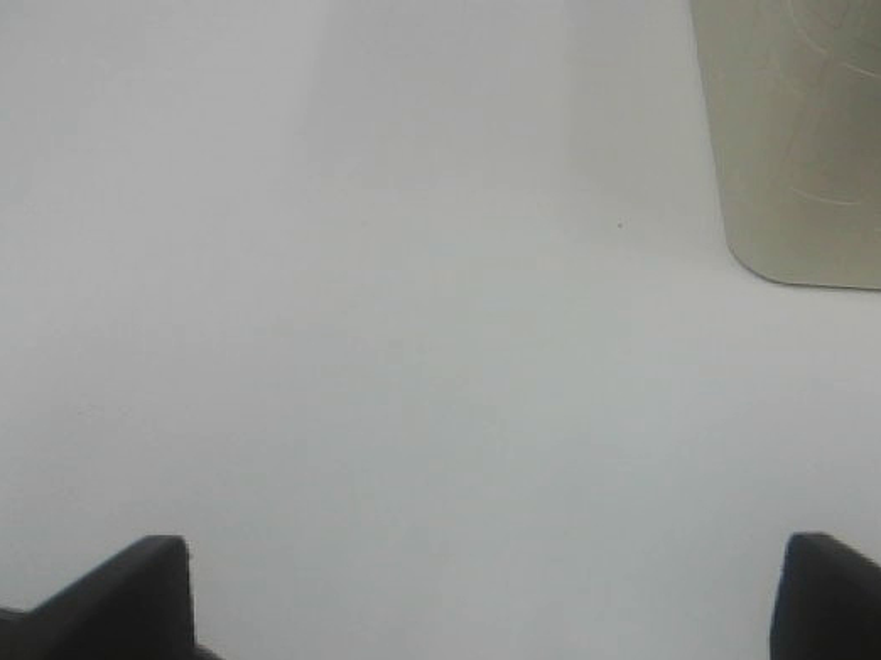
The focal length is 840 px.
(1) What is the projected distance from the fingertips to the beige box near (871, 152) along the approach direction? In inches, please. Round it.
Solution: ~10in.
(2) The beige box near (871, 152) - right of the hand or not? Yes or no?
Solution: Yes.
